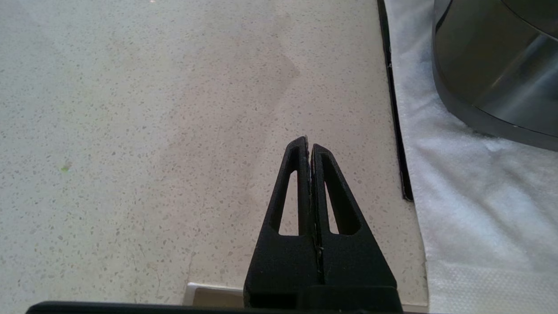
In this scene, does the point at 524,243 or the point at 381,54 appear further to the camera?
the point at 381,54

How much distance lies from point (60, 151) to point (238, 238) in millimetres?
228

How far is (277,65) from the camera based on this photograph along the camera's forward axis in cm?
40.8

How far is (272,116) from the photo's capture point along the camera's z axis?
0.361m

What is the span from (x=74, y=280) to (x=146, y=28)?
1.149 ft

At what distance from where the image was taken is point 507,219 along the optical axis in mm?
298

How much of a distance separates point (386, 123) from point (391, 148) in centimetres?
3.7

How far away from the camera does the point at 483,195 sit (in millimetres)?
310

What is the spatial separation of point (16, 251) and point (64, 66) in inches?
9.65

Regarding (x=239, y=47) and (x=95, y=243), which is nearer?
(x=95, y=243)

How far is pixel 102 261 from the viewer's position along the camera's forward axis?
270mm

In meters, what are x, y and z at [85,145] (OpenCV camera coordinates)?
(-0.220, -0.014, 0.331)

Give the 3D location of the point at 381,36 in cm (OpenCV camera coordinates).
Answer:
(15.5, -18.2, 44.3)

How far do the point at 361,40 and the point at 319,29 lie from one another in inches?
2.66

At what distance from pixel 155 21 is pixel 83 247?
338mm

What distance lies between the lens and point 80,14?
0.449 metres

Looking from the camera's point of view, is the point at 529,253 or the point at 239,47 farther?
the point at 239,47

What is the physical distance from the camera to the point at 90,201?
0.298 metres

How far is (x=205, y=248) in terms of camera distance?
10.98 inches

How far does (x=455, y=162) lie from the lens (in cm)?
32.9

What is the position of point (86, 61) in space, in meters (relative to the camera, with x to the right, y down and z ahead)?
(-0.262, -0.131, 0.397)
